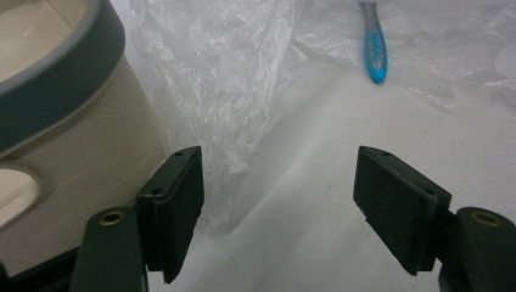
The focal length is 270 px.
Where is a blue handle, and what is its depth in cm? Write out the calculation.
Location: (375, 51)
Opposite edges: (364, 43), (383, 41)
Apparent span = sqrt((383 - 364)**2 + (43 - 41)**2) = 19 px
True span ~ 1.3 cm
Depth = focal length * true span / apparent span = 270 * 1.3 / 19 = 18.5 cm
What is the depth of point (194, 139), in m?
0.160
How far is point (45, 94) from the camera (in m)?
0.072
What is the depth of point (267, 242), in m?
0.130
